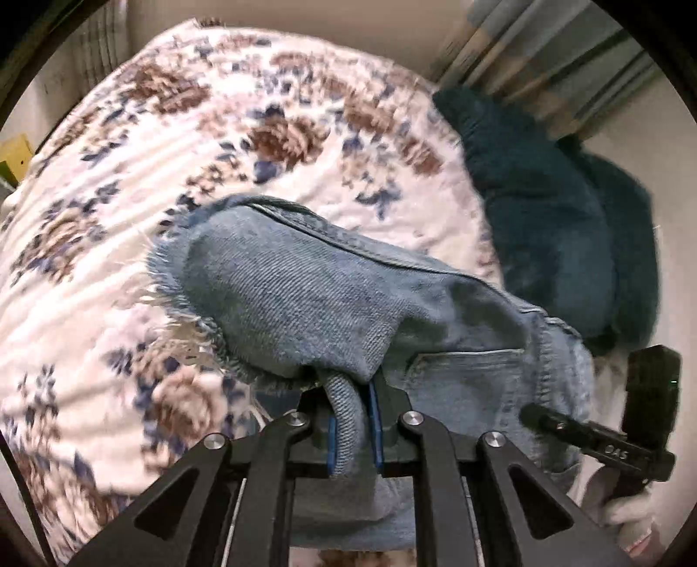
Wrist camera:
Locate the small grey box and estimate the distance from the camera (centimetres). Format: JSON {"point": null, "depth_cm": null}
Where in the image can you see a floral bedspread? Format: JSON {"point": [218, 131]}
